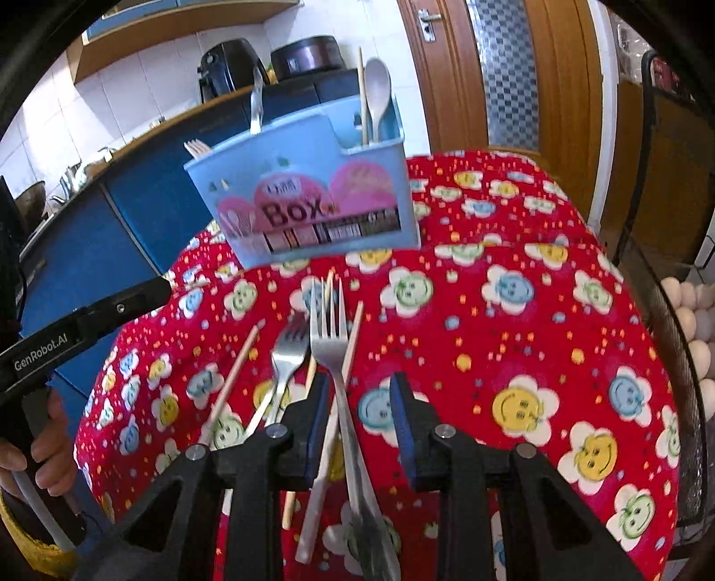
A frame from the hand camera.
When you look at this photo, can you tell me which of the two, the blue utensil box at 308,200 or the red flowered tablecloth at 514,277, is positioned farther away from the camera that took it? blue utensil box
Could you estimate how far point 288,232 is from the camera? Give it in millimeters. 230
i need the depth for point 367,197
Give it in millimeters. 201
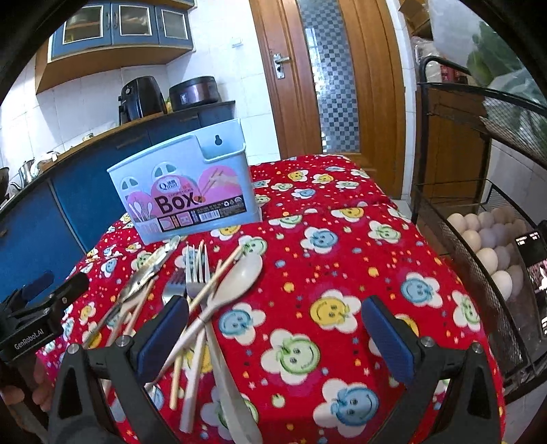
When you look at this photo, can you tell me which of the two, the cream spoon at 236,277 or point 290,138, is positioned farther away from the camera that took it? point 290,138
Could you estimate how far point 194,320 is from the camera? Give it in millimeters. 162
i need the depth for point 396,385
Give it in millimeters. 89
